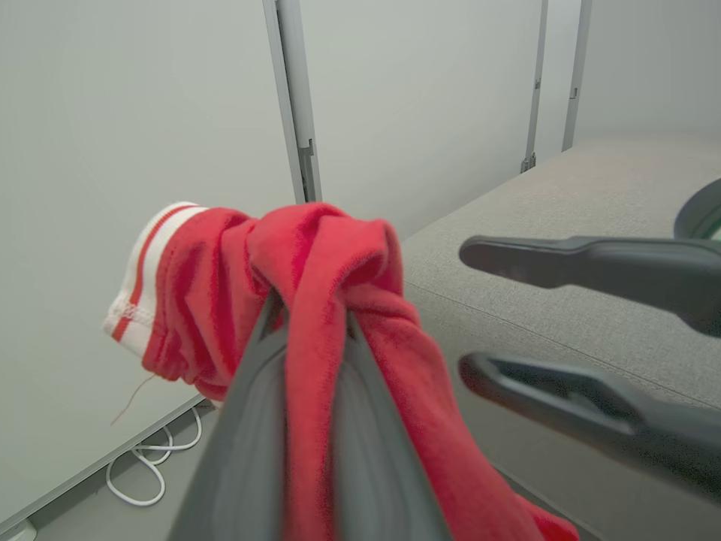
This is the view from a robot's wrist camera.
The depth of the surface at <161, 409> is 66.7 centimeters.
The depth of the surface at <490, 435> is 50.0 centimeters.
The depth of the surface at <363, 311> is 9.7 centimeters.
The depth of the surface at <680, 273> is 9.8 centimeters.
The depth of the surface at <134, 81> is 48.3 centimeters.
The depth of the surface at <583, 469> is 41.8 centimeters.
